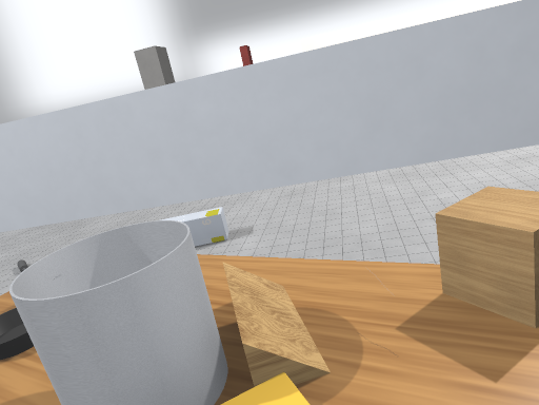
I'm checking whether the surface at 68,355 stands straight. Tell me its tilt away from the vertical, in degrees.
1 deg.

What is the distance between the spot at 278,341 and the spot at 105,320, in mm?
93 millimetres.

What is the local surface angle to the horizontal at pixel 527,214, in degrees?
0 deg.

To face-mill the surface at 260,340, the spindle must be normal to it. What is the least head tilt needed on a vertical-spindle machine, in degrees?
40 deg.

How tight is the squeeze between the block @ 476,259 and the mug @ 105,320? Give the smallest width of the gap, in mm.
144 millimetres.

